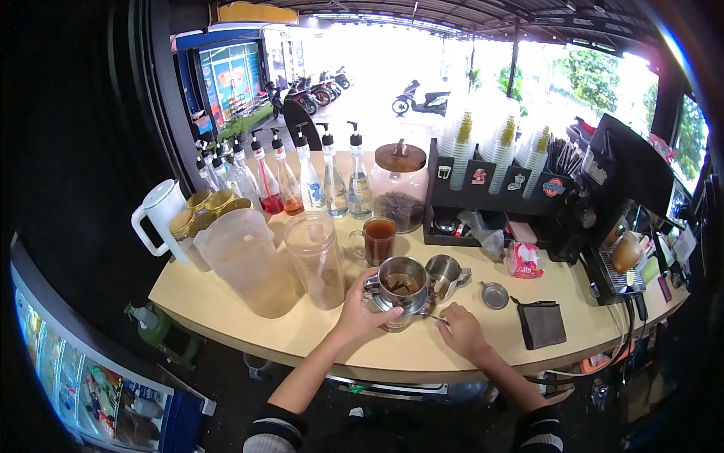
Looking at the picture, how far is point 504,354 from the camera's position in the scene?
38.6 cm

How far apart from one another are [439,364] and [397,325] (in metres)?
0.12

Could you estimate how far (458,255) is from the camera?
578 millimetres

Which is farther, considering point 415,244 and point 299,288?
point 415,244

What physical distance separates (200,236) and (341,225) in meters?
0.40

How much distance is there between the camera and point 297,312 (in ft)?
1.58

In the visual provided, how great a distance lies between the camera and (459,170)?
505 millimetres

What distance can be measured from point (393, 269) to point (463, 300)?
8.34 inches

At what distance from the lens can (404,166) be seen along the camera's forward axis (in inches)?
19.26

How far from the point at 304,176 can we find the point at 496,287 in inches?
22.92

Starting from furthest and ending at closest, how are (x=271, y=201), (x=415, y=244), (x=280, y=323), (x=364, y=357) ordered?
(x=271, y=201) > (x=415, y=244) > (x=280, y=323) > (x=364, y=357)

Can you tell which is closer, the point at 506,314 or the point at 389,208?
the point at 506,314

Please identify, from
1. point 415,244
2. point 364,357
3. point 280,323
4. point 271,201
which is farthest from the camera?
point 271,201

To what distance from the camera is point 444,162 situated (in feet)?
1.55

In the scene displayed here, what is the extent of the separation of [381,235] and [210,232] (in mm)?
340

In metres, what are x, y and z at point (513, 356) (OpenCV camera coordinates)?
(0.320, 0.268, 0.377)

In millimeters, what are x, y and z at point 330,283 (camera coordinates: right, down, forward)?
(-74, 103, 466)

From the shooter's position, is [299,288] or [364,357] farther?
[299,288]

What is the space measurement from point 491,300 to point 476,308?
4.7cm

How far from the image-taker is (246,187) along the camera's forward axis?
580 mm

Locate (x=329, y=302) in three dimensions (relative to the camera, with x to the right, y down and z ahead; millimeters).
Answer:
(-79, 146, 477)

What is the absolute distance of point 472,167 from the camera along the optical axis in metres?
0.47

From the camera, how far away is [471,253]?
22.74 inches
